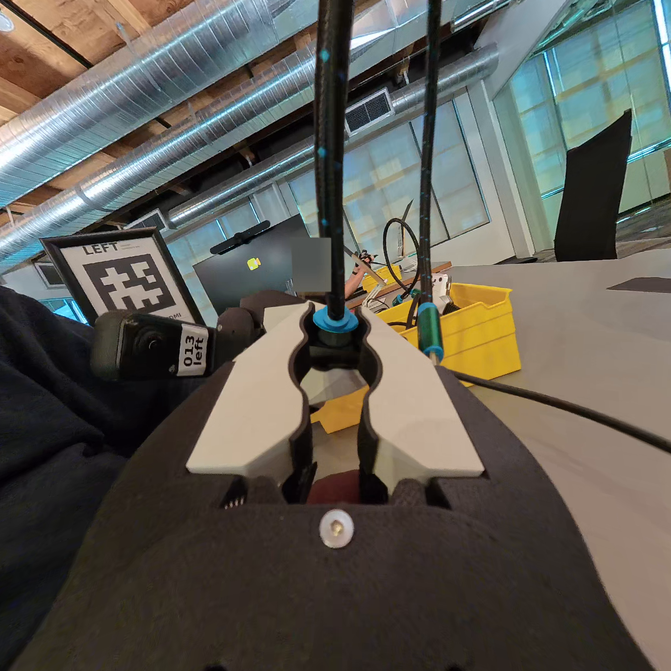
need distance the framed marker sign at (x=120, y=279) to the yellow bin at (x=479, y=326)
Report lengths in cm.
Somewhere around 81.9 cm.
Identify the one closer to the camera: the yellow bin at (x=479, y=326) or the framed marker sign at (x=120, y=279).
The yellow bin is closest.
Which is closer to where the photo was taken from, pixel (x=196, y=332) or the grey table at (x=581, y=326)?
Pixel (x=196, y=332) sits closer.
